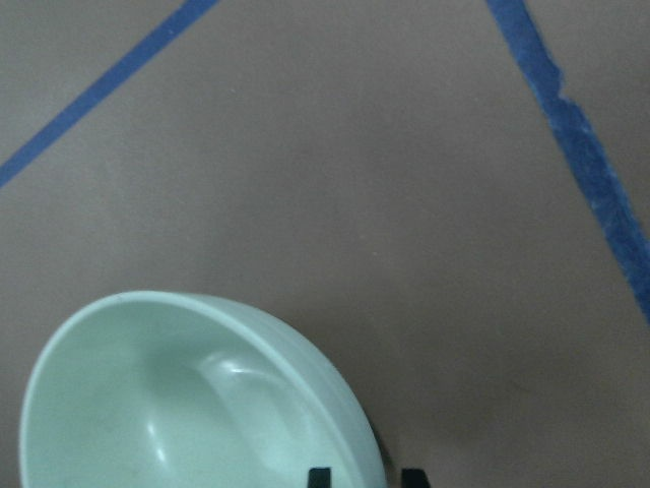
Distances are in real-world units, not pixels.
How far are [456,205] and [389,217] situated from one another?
2.3 centimetres

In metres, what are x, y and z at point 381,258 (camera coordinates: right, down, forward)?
(0.019, 0.006, 0.164)

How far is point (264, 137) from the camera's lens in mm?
180

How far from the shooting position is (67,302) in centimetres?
23.2

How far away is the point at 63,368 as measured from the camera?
16.2cm

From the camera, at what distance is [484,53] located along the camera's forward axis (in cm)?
14.6

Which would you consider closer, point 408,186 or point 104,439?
point 408,186

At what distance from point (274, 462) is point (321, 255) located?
0.268 feet

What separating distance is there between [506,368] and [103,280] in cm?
17.9

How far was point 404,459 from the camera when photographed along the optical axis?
16.5 cm

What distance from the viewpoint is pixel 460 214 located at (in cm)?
15.2

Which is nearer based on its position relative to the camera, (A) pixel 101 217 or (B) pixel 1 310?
(A) pixel 101 217

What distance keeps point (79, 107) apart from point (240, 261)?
11.3cm

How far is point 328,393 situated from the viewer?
13.6 cm

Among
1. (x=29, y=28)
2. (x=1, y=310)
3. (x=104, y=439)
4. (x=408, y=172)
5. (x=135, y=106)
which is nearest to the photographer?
(x=408, y=172)

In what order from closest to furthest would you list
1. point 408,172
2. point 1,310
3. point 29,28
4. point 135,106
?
point 408,172 → point 135,106 → point 29,28 → point 1,310

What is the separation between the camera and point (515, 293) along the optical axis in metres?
0.147

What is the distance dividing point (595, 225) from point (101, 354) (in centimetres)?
16.7

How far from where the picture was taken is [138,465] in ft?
0.613

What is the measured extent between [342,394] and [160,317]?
0.068 m

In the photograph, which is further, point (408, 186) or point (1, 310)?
point (1, 310)

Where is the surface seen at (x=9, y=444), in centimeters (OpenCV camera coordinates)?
(-17.6, 11.2, 25.9)

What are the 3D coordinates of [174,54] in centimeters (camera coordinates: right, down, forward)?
(-6.4, -7.9, 19.6)
